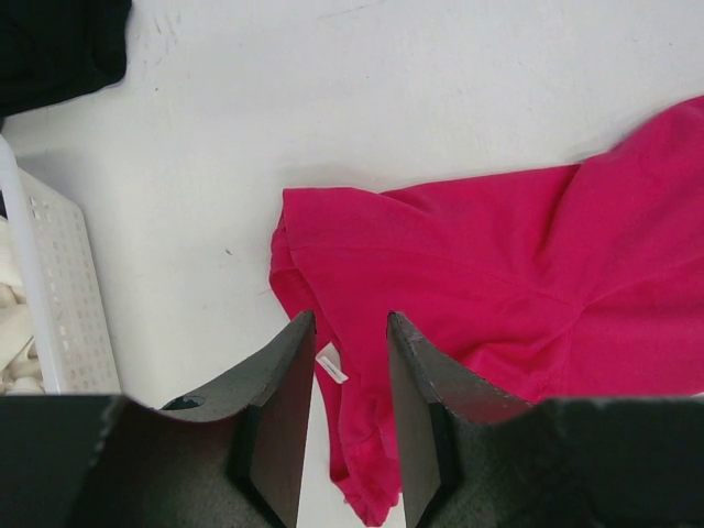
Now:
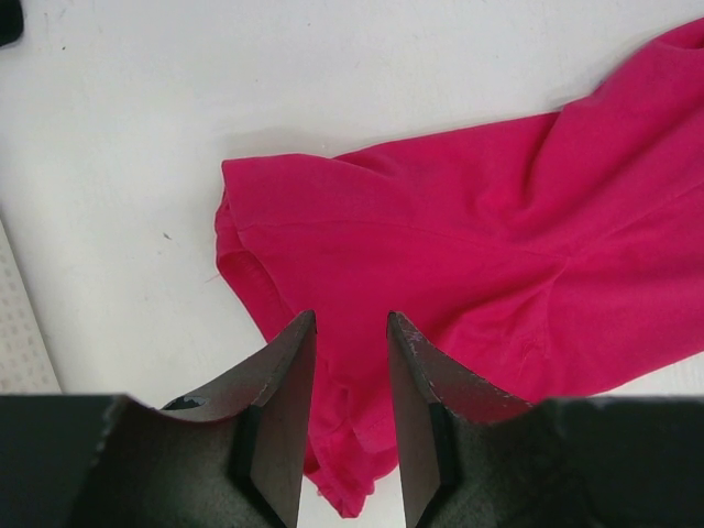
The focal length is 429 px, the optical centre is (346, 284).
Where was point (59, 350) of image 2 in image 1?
[122, 347]
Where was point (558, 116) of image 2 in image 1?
[578, 168]
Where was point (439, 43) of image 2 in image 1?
[479, 100]
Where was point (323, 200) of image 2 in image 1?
[370, 230]
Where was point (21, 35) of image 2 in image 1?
[123, 78]
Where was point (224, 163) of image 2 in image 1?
[285, 191]
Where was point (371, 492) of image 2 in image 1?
[395, 502]
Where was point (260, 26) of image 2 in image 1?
[323, 78]
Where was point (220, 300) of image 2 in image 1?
[268, 313]
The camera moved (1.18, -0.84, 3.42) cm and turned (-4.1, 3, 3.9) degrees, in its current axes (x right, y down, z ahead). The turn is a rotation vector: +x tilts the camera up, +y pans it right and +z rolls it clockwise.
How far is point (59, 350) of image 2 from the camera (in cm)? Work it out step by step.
In image 1: (122, 347)
Lens distortion: small
Corrected for the turn = (122, 347) rotated by (4.1, -3, -3.9) degrees = (99, 333)
Parallax in x = 99 - 59 = 40 px
Pixels from centre = 99 - 346 = -247 px
Depth = (focal length * move right - pixels from centre * move ahead) / parallax = (429 * 1.18 - (-247) * 3.42) / 40 = (506.22 - (-844.74)) / 40 = 1350.96 / 40 = 33.8 cm
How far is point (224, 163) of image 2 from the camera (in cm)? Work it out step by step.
In image 1: (285, 191)
Lens distortion: small
Corrected for the turn = (285, 191) rotated by (4.1, -3, -3.9) degrees = (253, 163)
Parallax in x = 253 - 224 = 29 px
Pixels from centre = 253 - 346 = -93 px
Depth = (focal length * move right - pixels from centre * move ahead) / parallax = (429 * 1.18 - (-93) * 3.42) / 29 = (506.22 - (-318.06)) / 29 = 824.28 / 29 = 28.4 cm
